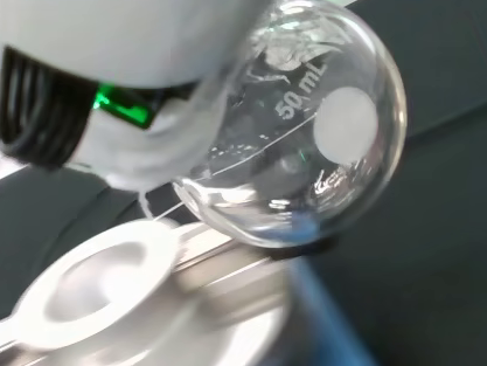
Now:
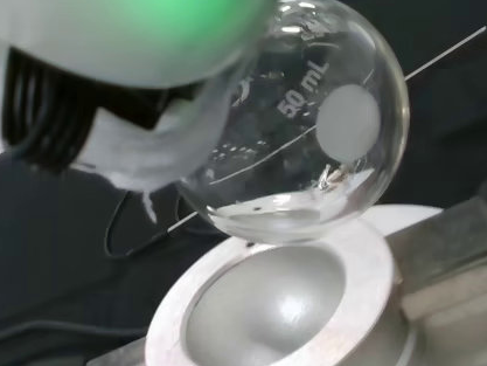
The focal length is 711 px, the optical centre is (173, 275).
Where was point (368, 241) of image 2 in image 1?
[170, 235]
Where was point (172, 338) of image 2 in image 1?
[36, 306]
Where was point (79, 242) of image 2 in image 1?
[17, 272]
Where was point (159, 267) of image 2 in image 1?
hidden
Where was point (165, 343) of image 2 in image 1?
[30, 309]
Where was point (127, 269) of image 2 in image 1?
hidden
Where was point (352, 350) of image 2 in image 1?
[143, 300]
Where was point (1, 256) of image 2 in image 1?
out of view
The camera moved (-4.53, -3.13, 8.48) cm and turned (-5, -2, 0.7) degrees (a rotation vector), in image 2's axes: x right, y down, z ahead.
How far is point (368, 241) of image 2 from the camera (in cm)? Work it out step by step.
In image 1: (170, 235)
Lens distortion: small
Without the rotation = (170, 235) rotated by (5, 2, -0.7) degrees = (194, 172)
Disparity in x = 194 - 368 = -174 px
Pixels from centre = 194 - 173 = 21 px
Depth = (focal length * move right - pixels from centre * move ahead) / disparity = (711 * (-4.53) - 21 * 8.48) / (-174) = (-3220.83 - 178.08) / (-174) = -3398.91 / (-174) = 19.5 cm
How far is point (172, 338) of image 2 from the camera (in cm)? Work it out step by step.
In image 1: (36, 306)
Lens distortion: small
Without the rotation = (36, 306) rotated by (5, 2, -0.7) degrees = (62, 245)
Disparity in x = 62 - 172 = -110 px
Pixels from centre = 62 - 173 = -111 px
Depth = (focal length * move right - pixels from centre * move ahead) / disparity = (711 * (-4.53) - (-111) * 8.48) / (-110) = (-3220.83 - (-941.28)) / (-110) = -2279.55 / (-110) = 20.7 cm
